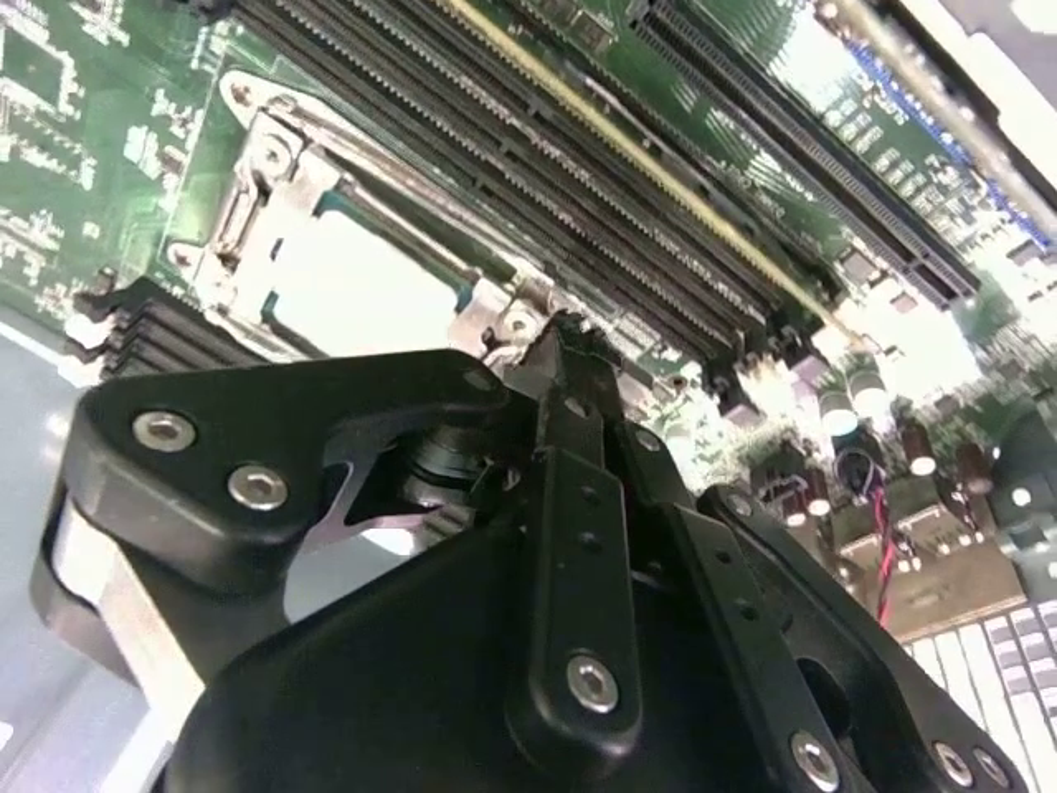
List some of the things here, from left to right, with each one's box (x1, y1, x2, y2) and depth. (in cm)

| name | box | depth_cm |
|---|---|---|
| green motherboard | [0, 0, 1054, 444] | 16.0 |
| red black wire | [870, 486, 898, 626] | 16.2 |

